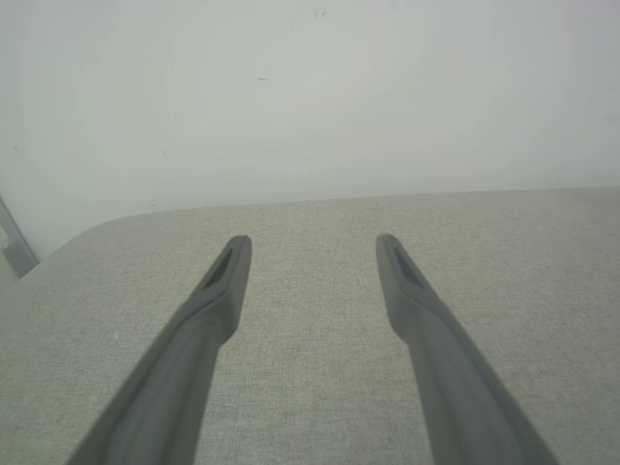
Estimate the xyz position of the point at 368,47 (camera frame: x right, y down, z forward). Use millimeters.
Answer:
(97, -306, 502)

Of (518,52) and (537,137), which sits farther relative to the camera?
(537,137)

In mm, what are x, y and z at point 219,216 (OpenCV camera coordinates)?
(-128, -24, 457)

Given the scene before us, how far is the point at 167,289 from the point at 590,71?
0.737 meters

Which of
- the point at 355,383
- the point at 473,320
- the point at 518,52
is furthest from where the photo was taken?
the point at 518,52

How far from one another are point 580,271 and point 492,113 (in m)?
0.382

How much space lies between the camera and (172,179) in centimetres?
64.8

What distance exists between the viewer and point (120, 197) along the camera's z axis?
68.0 cm

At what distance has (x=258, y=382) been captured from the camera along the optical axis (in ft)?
0.723

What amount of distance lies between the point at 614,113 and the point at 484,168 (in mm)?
252

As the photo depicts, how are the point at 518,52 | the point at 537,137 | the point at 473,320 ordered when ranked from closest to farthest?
the point at 473,320 < the point at 518,52 < the point at 537,137

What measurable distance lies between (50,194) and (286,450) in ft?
2.527

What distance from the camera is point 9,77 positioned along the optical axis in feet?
1.821

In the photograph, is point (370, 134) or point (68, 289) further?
point (370, 134)

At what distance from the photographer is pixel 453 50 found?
0.497 m

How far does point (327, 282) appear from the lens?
29.6 cm

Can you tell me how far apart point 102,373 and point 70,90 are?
55.9 centimetres

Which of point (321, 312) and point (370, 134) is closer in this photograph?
point (321, 312)

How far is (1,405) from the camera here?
227 millimetres

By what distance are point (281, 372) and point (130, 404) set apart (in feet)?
0.575

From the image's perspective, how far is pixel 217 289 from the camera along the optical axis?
3.39 inches

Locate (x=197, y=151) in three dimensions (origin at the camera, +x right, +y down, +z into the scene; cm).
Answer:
(-21.5, -15.8, 61.5)

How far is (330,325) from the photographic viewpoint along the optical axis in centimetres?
25.3
